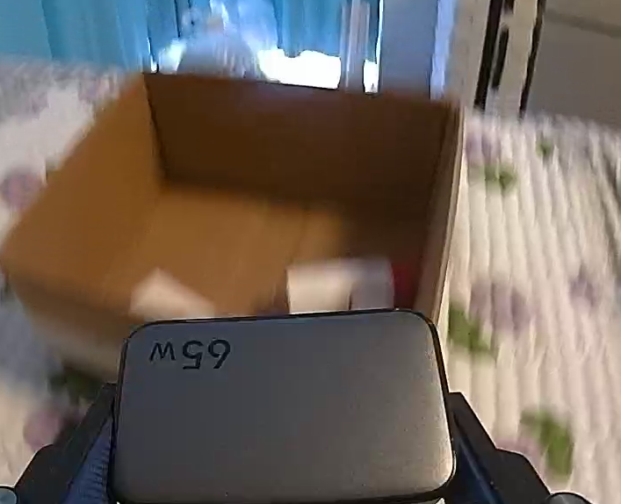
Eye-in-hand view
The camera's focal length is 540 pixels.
(1) Work out whether point x=484, y=48 or point x=371, y=394 is the more distant one. Use a full sentence.
Solution: From the camera's viewpoint, the farther of point x=484, y=48 and point x=371, y=394 is point x=484, y=48.
(2) Work out whether point x=299, y=210 or point x=466, y=296 is the more distant one. Use a full sentence.
Solution: From the camera's viewpoint, the farther of point x=299, y=210 and point x=466, y=296 is point x=299, y=210.
(3) Work out whether point x=393, y=143 or point x=398, y=62 is the more distant one. Use a full sentence.
Solution: From the camera's viewpoint, the farther of point x=393, y=143 and point x=398, y=62 is point x=398, y=62.
(4) the depth at point x=550, y=132? Use a full sentence.
Solution: The picture puts point x=550, y=132 at a depth of 47 cm.
(5) How far is it from point x=299, y=210 over to point x=398, y=62? Use a full sentence.
Solution: The distance separating point x=299, y=210 and point x=398, y=62 is roughly 179 cm.
